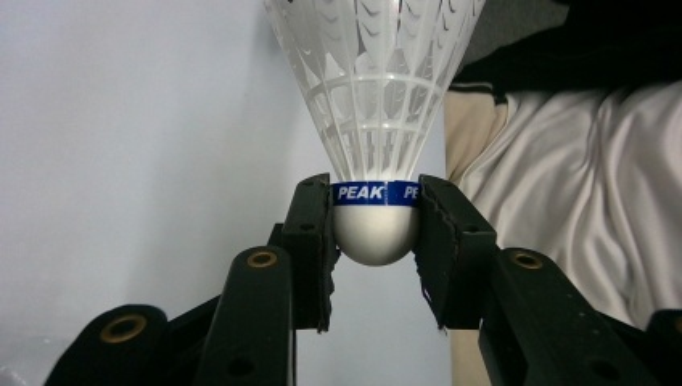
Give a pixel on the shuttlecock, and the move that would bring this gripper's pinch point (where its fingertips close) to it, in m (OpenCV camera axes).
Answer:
(373, 121), offset (-0.002, -0.025, -0.030)

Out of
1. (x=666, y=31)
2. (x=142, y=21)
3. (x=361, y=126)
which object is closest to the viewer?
(x=361, y=126)

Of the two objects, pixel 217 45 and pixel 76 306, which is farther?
pixel 217 45

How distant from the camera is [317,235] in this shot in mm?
74

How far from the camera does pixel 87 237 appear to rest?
0.288 metres

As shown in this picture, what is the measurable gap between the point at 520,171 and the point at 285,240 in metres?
0.337

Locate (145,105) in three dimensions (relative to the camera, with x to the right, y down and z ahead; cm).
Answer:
(-18.2, -8.2, 32.3)

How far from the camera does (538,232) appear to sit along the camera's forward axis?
31.9 centimetres

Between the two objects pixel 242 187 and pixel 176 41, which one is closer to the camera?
pixel 242 187

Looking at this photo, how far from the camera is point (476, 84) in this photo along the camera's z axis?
0.435 meters

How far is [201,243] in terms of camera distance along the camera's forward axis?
11.51 inches

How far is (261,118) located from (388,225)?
0.866 ft

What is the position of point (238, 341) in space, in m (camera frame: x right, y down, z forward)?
(-0.015, 0.022, 0.051)

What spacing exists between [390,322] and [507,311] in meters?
0.239

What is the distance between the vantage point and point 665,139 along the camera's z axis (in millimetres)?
270

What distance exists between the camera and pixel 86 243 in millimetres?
287

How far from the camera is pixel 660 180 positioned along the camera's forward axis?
26.5 cm

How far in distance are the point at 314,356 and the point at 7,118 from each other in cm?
34.4
